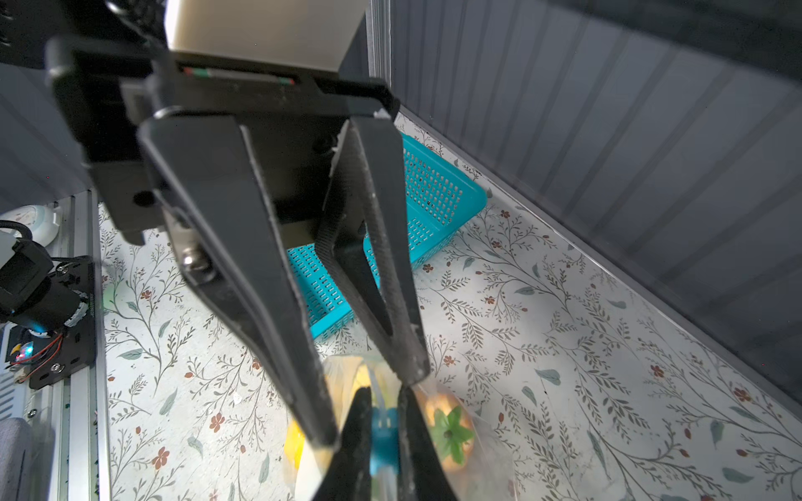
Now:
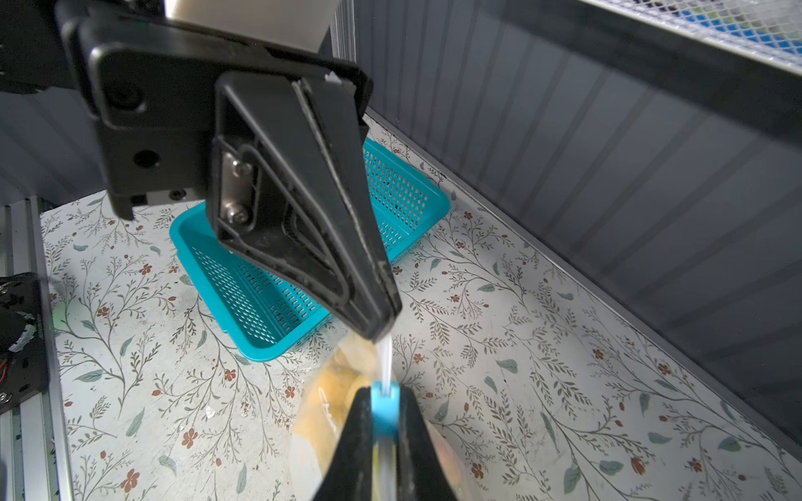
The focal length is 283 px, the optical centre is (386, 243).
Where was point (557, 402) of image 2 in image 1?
[607, 421]
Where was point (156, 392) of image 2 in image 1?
[188, 374]
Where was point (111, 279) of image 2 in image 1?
[154, 265]
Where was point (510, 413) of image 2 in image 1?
[551, 429]
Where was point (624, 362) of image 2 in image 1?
[691, 383]
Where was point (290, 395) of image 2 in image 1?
hidden
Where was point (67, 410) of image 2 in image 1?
[109, 384]
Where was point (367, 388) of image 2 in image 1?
on the gripper
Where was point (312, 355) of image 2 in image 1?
[338, 349]
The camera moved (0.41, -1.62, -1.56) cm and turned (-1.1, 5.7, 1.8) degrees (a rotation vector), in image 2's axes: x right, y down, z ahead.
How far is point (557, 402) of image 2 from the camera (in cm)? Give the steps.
In image 1: (607, 421)
Lens distortion: small, but non-square pixels can throw off triangulation
Depth ≈ 38.5 cm
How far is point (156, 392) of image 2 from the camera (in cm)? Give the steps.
In image 1: (188, 374)
Lens distortion: small, but non-square pixels can throw off triangulation
Depth ≈ 37.4 cm
